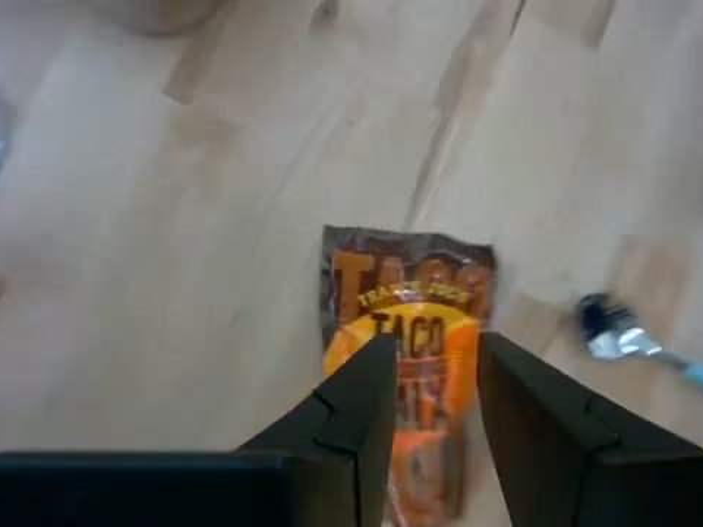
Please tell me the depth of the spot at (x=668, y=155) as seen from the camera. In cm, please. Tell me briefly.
Somewhere near 22.3 cm.
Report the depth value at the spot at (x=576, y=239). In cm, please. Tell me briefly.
Roughly 21.7 cm from the viewpoint.
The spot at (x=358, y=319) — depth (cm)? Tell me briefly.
Looks like 20.3 cm.
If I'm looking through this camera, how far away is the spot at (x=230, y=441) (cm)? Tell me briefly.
About 20.3 cm.
